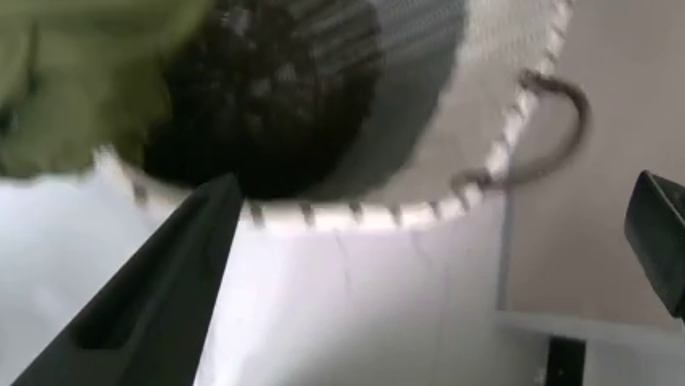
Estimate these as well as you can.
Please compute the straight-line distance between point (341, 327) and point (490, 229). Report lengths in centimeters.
Close to 40.6 centimeters.

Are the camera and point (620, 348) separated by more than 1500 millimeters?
No

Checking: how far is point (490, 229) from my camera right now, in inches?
It's 42.2 inches away.

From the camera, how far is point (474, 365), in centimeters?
That's 102.7 centimeters.

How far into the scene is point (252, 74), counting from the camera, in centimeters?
76.7 centimeters, roughly.

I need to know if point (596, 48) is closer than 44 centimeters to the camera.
No

